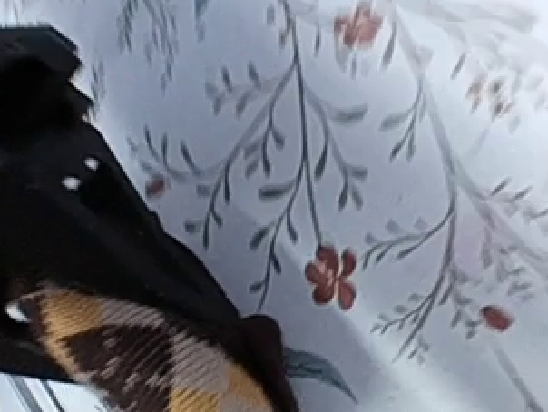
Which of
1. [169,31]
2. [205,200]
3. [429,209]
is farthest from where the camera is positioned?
[169,31]

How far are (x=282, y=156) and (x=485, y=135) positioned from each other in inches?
2.48

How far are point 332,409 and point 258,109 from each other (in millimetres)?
94

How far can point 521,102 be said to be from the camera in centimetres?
14.6

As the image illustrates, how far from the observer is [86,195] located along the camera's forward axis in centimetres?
17.2

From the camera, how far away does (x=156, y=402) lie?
0.453 ft

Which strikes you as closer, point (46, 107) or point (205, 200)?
point (46, 107)

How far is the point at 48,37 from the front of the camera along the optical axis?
166 mm

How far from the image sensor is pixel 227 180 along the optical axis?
0.198 m

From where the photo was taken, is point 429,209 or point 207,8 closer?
point 429,209

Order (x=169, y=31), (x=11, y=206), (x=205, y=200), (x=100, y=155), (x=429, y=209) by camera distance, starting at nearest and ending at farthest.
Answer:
(x=11, y=206) < (x=429, y=209) < (x=100, y=155) < (x=205, y=200) < (x=169, y=31)

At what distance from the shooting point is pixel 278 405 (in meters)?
0.157

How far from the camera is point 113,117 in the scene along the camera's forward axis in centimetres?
23.6

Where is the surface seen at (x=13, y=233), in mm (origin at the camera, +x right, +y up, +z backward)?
(-61, -7, -138)

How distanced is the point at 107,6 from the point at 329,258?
15.2 centimetres

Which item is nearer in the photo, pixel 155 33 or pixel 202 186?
pixel 202 186

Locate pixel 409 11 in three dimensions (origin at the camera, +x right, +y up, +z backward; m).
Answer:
(0.038, 0.055, -0.167)

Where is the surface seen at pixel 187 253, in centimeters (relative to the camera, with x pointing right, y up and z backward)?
(-2.6, -1.5, -18.9)

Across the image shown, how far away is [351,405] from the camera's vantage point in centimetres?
16.5

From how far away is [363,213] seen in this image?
0.555ft

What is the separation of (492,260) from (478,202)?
0.015 metres

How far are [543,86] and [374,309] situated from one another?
2.89 inches
